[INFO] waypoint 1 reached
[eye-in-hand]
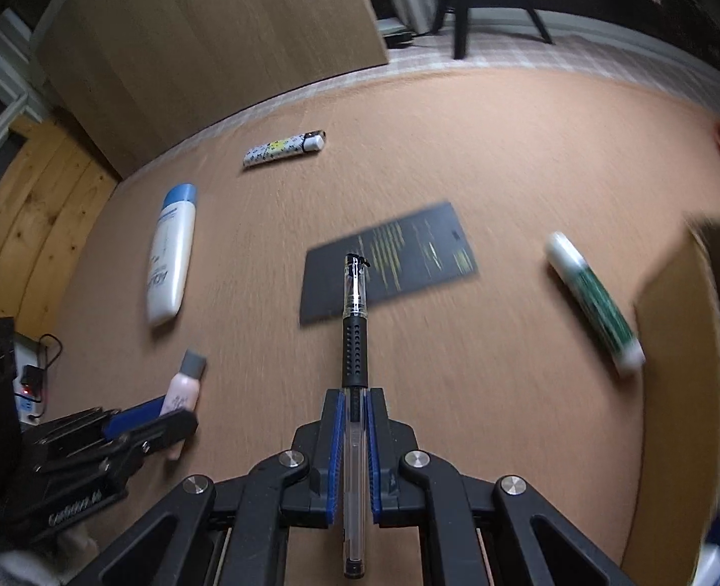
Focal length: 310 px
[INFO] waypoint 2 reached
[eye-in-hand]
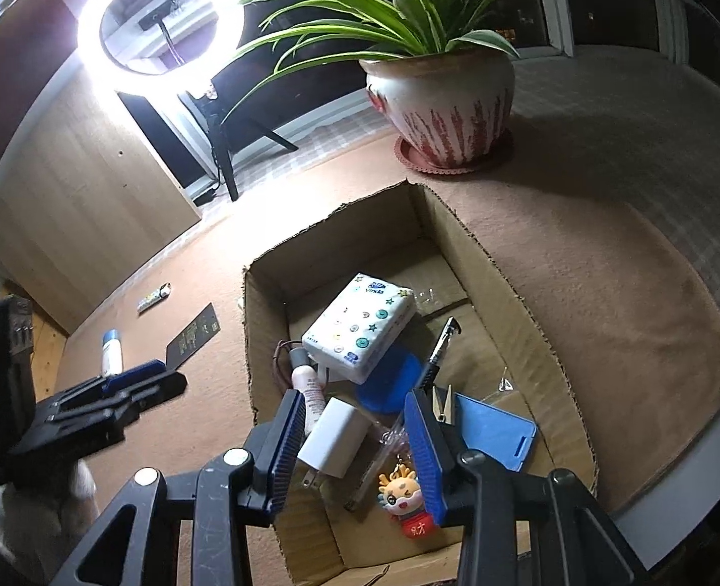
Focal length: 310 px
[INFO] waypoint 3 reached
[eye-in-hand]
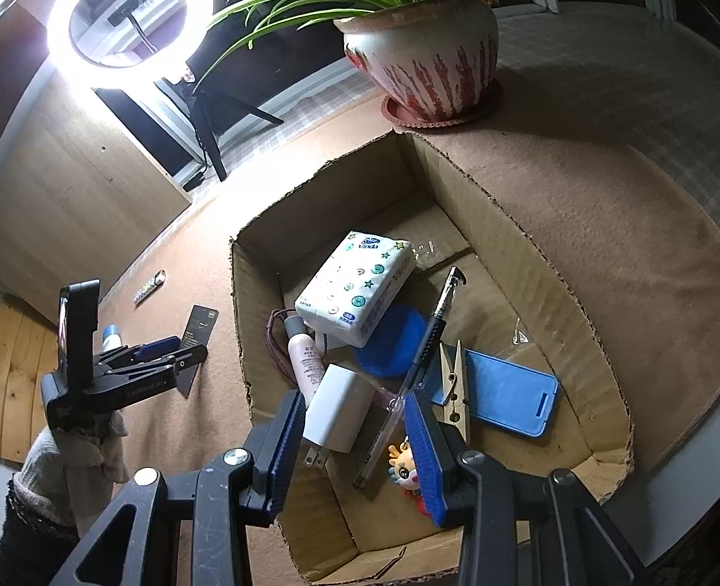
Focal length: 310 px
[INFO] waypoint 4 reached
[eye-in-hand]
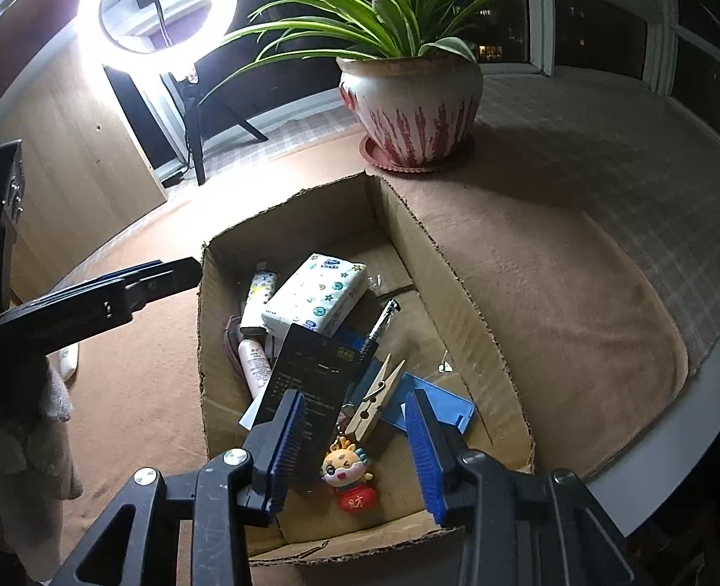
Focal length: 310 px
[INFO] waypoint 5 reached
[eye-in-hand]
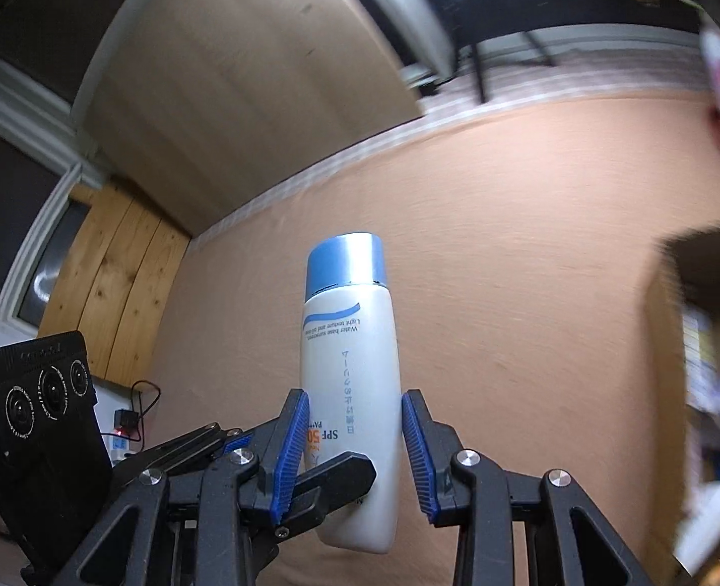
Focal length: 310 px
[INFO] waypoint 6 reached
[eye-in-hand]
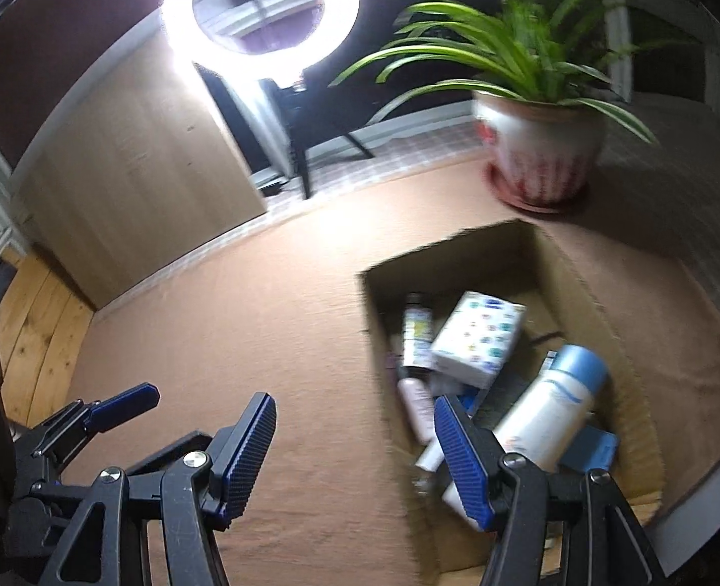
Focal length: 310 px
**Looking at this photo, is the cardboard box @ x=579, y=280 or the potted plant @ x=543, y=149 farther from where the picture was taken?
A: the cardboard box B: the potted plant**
B

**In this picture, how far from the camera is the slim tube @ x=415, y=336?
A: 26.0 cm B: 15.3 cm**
A

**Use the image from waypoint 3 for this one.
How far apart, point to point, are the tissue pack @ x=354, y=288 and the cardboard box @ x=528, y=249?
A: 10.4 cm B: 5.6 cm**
A

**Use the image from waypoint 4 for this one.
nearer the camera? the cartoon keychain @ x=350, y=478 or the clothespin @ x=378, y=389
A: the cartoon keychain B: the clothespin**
A

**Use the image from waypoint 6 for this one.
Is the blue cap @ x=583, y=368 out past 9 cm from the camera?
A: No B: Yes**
B

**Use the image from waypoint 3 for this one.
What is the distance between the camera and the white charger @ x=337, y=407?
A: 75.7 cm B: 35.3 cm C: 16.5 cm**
C

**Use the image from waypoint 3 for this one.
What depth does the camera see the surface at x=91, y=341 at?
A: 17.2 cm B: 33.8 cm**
A

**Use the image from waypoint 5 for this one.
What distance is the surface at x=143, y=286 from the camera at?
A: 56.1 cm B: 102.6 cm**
A

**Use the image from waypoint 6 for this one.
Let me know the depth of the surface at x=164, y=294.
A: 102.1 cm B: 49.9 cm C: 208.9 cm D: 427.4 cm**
B

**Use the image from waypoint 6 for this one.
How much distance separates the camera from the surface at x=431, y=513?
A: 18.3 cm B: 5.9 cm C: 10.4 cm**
A

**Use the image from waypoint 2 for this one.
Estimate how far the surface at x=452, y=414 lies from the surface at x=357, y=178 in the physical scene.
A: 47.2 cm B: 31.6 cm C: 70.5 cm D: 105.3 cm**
B

